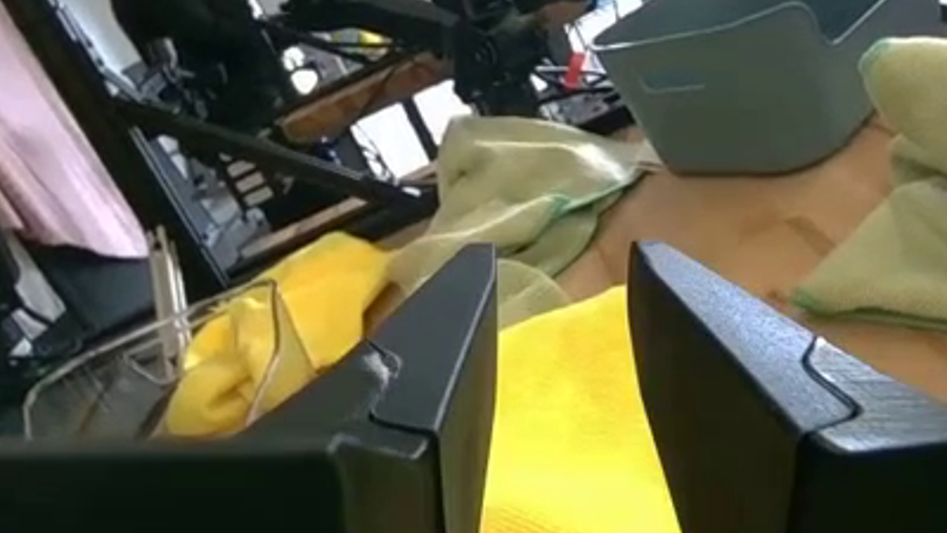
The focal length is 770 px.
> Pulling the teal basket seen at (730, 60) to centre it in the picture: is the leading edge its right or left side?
Left
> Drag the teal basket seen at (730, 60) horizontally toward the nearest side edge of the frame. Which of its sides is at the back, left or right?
Left
